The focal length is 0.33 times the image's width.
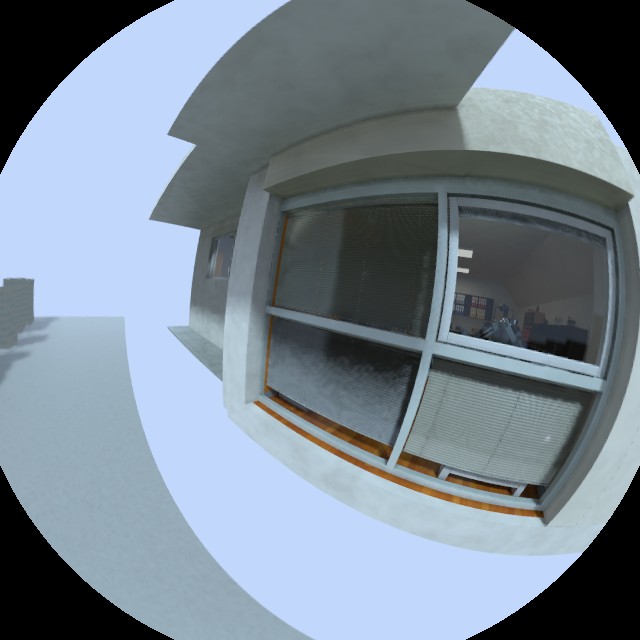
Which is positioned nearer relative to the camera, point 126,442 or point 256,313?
point 256,313

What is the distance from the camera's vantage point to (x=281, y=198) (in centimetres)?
189.5

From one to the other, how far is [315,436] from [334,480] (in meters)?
0.445

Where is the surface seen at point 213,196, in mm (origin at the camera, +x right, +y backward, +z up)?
(-1677, -2650, 1945)

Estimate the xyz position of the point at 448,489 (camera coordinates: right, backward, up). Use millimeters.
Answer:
(919, -969, -1213)

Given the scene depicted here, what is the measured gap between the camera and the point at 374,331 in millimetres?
1379

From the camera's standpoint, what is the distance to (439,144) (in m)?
0.780

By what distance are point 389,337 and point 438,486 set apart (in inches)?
47.02

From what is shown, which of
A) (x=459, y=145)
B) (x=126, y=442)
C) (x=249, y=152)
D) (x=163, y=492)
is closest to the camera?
(x=459, y=145)

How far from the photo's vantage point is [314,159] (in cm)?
132.5

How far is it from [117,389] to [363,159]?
34.418m

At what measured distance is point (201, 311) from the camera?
4.326 metres

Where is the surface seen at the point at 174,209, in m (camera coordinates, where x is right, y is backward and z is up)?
(-2.839, -3.055, 2.156)

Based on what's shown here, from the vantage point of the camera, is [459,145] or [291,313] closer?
[459,145]

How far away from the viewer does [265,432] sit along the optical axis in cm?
183.1

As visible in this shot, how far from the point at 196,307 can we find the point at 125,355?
1683.91 inches

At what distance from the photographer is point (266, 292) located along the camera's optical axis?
6.664 feet

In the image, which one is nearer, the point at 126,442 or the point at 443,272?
the point at 443,272

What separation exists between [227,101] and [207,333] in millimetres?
4158

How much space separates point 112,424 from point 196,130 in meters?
26.765

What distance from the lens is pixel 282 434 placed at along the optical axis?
1681mm

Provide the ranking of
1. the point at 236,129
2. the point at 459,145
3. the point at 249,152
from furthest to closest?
the point at 249,152, the point at 236,129, the point at 459,145

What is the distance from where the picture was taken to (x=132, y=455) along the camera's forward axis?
1056.9 cm
